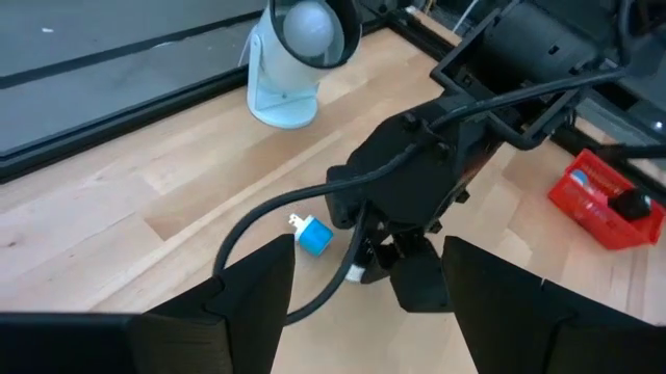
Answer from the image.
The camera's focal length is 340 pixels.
- How far should I advance the hand so its fingertips are level with the blue block, in inches?
- Estimated 8.9 inches.
- Tell me the sideways offset of the blue block relative to the end effector. I need it in inches.
- Should be 1.3 inches to the left.
